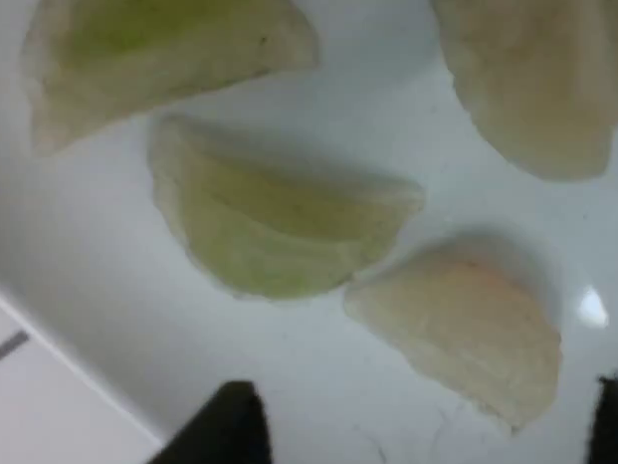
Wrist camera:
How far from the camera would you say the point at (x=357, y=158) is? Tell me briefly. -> The depth is 16.4 cm.
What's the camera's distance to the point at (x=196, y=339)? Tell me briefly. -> 17.1 cm from the camera.
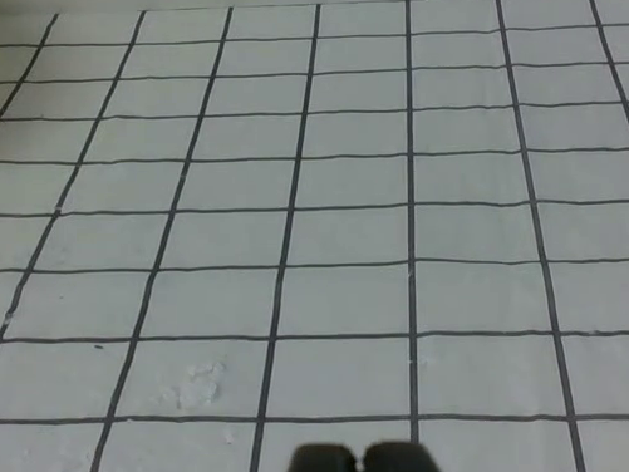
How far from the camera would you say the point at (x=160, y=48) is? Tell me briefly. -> The depth is 57.6 cm.
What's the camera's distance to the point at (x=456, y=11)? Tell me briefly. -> 58.3 cm from the camera.
